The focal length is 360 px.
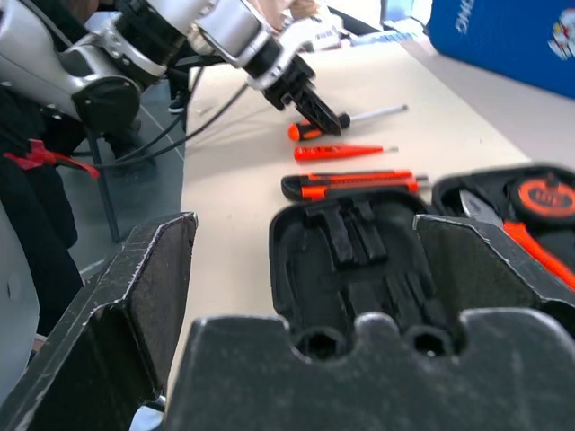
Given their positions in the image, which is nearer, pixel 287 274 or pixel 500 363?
pixel 500 363

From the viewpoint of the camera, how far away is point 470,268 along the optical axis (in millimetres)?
76

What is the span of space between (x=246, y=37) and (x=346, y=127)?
0.164 metres

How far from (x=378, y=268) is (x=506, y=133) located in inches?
10.78

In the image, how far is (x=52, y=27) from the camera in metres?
0.355

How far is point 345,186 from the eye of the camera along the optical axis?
14.01 inches

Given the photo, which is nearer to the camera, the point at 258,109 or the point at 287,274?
the point at 287,274

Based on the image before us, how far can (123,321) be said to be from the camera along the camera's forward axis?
0.191ft

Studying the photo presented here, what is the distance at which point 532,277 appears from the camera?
0.061 m

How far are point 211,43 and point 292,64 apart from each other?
89 mm

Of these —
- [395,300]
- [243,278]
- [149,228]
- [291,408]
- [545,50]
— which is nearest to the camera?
[291,408]

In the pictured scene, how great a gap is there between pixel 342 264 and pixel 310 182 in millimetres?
104

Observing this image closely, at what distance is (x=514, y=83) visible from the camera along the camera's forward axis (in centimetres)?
51.6

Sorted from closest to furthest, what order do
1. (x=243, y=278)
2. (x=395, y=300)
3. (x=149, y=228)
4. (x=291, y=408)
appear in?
(x=291, y=408)
(x=149, y=228)
(x=395, y=300)
(x=243, y=278)

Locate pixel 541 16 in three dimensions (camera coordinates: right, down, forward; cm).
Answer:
(32.6, -25.3, 45.2)

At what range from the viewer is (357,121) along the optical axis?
46.8 centimetres

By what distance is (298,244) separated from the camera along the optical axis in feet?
1.015

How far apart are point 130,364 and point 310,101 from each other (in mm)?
391

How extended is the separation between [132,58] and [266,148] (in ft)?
0.568

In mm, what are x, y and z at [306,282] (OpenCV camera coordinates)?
(18, 53, 283)

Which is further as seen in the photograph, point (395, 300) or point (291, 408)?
point (395, 300)

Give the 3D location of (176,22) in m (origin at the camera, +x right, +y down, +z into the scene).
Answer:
(-0.102, -0.181, 0.333)

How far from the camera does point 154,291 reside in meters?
0.068
